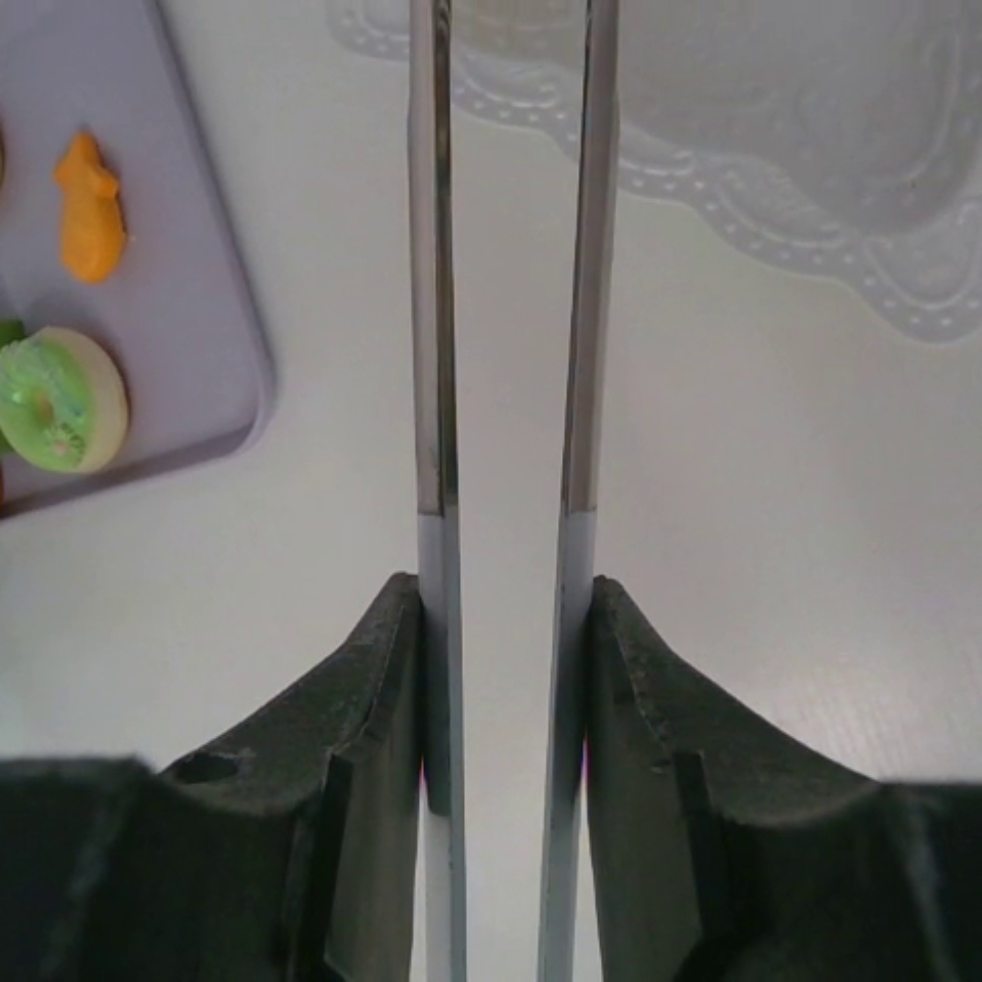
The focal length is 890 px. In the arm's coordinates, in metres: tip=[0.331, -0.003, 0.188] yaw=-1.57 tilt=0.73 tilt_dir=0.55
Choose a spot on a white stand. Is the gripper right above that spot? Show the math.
White stand: pixel (874, 144)
Spot straight below the gripper: (731, 408)
Offset right in the picture ≈ 0.038 m
Offset up in the picture ≈ 0.084 m
Picture right, in the arm's axes = (cos(yaw), sin(yaw)) = (cos(-1.57), sin(-1.57)) = (0.001, -1.000)
Picture up, in the arm's axes = (-sin(yaw), cos(yaw)) = (1.000, 0.001)
Move = offset right × picture right + offset up × picture up = 0.038 × (0.001, -1.000) + 0.084 × (1.000, 0.001) = (0.084, -0.038) m
Goal = tip + move = (0.331, -0.003) + (0.084, -0.038) = (0.415, -0.041) m
Length of the move = √(0.084² + (-0.038)²) = 0.092 m
Lined up (within 0.02 m)? 0.092 ≥ 0.02, so no
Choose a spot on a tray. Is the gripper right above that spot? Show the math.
Tray: pixel (199, 307)
Spot straight below the gripper: (731, 408)
Offset right in the picture ≈ -0.235 m
Offset up in the picture ≈ 0.025 m
Picture right, in the arm's axes = (cos(yaw), sin(yaw)) = (cos(-1.57), sin(-1.57)) = (0.001, -1.000)
Picture up, in the arm's axes = (-sin(yaw), cos(yaw)) = (1.000, 0.001)
Move = offset right × picture right + offset up × picture up = -0.235 × (0.001, -1.000) + 0.025 × (1.000, 0.001) = (0.025, 0.235) m
Goal = tip + move = (0.331, -0.003) + (0.025, 0.235) = (0.356, 0.232) m
Length of the move = √(0.025² + 0.235²) = 0.236 m
Lined up (within 0.02 m)? 0.236 ≥ 0.02, so no
